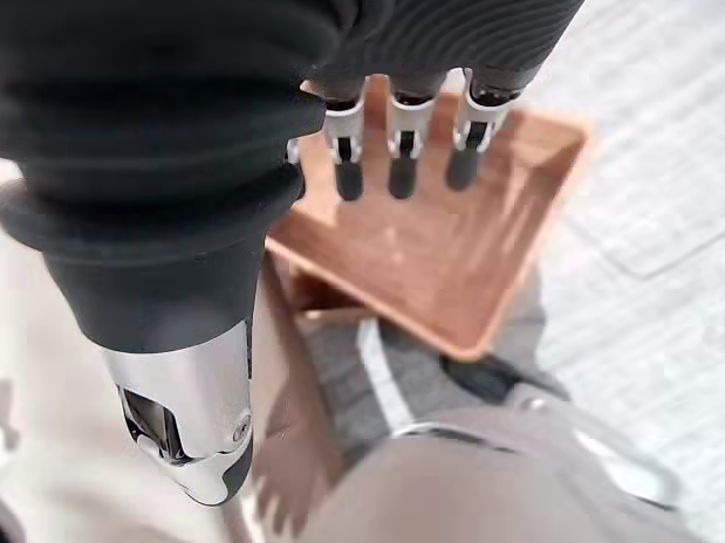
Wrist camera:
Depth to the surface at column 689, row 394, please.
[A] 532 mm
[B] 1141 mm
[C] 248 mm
[A]
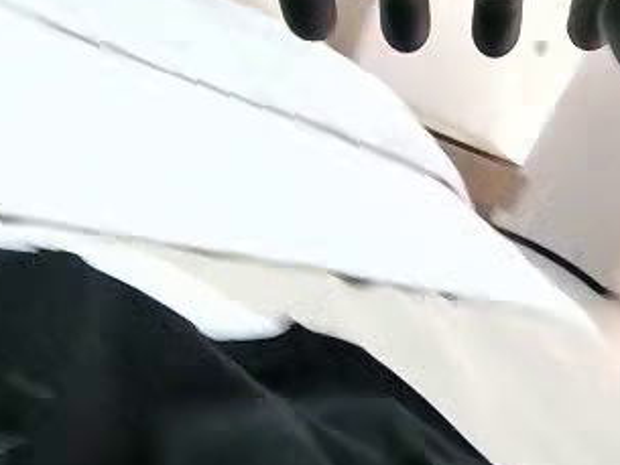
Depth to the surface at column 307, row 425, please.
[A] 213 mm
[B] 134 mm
[A]
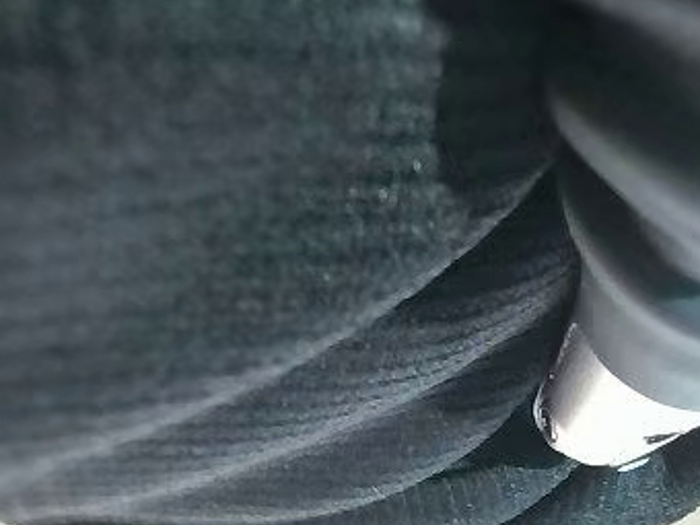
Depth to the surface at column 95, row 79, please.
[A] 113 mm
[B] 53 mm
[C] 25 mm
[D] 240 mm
[B]
